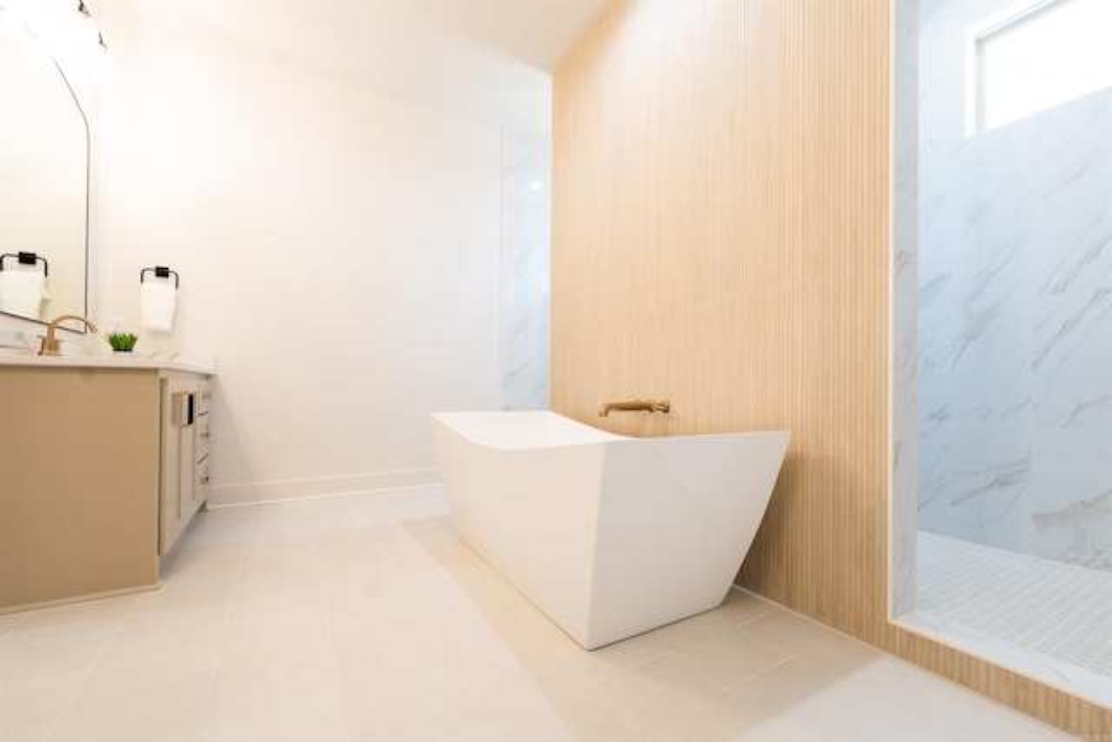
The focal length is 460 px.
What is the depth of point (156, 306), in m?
2.48
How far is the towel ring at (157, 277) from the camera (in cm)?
251.2
